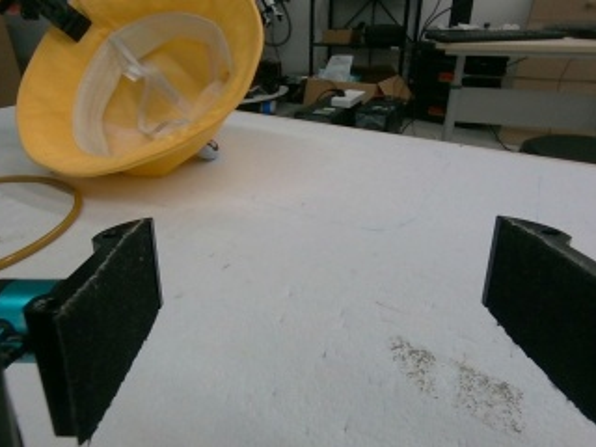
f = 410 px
which farther the spot at pixel column 233, row 375 or the spot at pixel column 580, row 105	spot at pixel column 580, row 105
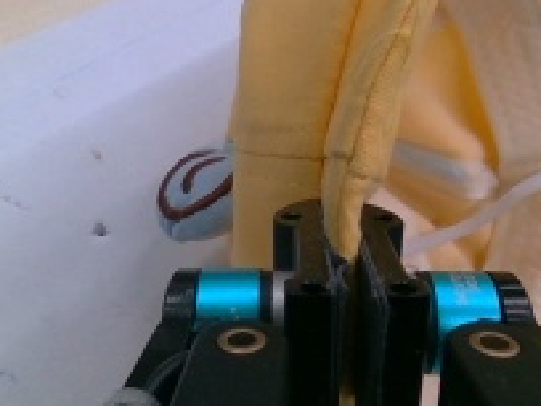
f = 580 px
which farther the spot at pixel column 449, row 11 or the spot at pixel column 494, row 351	spot at pixel column 449, row 11
